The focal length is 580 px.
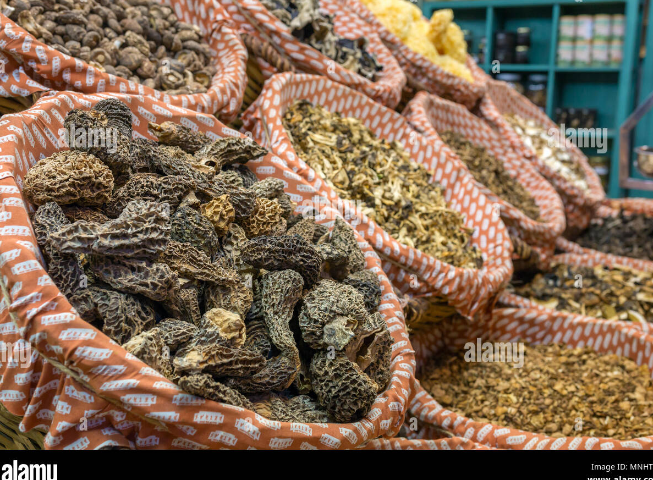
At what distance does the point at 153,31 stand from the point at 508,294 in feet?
4.59

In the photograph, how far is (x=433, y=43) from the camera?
2809 mm

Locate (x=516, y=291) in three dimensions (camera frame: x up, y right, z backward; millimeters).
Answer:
(-187, 696, -2110)

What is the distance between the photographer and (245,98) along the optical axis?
1.85 meters

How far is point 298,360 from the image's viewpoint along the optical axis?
3.06ft

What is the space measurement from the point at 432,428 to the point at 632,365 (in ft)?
2.37

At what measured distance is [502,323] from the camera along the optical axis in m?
1.82

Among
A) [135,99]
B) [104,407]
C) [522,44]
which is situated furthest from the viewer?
[522,44]

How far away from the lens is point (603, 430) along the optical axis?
1429 millimetres

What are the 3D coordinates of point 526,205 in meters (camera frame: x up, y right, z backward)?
(0.14, 0.82, -2.36)

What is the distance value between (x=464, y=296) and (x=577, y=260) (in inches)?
40.8

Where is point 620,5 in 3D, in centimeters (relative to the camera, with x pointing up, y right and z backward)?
(180, 227, -442)

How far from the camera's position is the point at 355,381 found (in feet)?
2.94

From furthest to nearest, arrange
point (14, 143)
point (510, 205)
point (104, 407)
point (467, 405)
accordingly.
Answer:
point (510, 205) → point (467, 405) → point (14, 143) → point (104, 407)

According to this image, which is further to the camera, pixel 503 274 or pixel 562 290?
pixel 562 290

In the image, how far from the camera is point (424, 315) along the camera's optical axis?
1559mm

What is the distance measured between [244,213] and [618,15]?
175 inches

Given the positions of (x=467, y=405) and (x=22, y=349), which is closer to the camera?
(x=22, y=349)

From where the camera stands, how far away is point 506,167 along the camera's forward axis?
8.72ft

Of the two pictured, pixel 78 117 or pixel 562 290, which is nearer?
pixel 78 117

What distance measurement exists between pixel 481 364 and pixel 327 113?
0.91m

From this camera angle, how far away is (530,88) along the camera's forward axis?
4823 millimetres

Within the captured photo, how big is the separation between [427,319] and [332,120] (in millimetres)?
701
